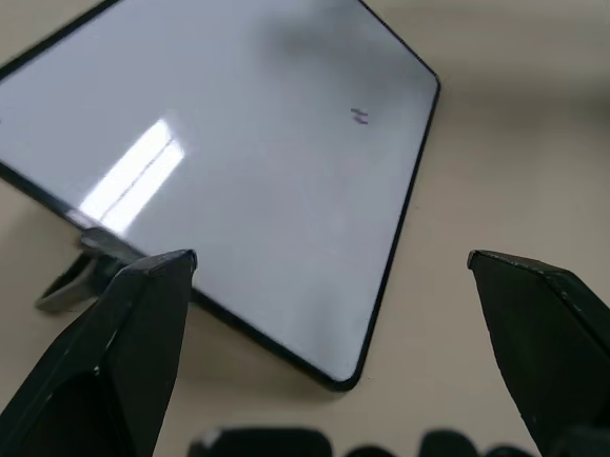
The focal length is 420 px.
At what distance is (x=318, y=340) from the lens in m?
0.190

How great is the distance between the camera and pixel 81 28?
0.173 metres

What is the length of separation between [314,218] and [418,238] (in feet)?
0.233

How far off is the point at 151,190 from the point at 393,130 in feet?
0.572

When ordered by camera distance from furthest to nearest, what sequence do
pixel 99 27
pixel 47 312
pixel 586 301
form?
1. pixel 47 312
2. pixel 99 27
3. pixel 586 301

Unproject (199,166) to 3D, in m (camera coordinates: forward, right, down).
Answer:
(0.185, -0.047, -0.027)

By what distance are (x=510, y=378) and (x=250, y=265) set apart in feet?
0.392

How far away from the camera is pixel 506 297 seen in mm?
88

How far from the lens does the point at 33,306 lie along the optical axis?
218mm

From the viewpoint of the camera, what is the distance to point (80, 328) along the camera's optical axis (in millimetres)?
64

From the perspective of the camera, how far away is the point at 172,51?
197 mm

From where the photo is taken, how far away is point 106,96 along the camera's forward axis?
0.170 meters

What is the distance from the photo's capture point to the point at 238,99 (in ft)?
0.694

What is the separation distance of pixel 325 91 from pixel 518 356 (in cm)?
20.7

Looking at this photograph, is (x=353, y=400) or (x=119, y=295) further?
(x=353, y=400)

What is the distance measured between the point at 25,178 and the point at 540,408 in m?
0.162

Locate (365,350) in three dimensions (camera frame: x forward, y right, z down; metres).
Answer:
(0.203, 0.029, 0.059)

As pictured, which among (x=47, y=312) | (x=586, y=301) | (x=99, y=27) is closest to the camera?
(x=586, y=301)

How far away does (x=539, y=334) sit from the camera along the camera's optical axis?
7.5cm

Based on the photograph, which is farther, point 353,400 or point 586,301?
point 353,400

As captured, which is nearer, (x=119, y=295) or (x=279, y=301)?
(x=119, y=295)

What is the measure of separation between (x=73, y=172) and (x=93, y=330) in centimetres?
11.0

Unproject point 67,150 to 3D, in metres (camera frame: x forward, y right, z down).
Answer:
(0.153, -0.089, -0.029)
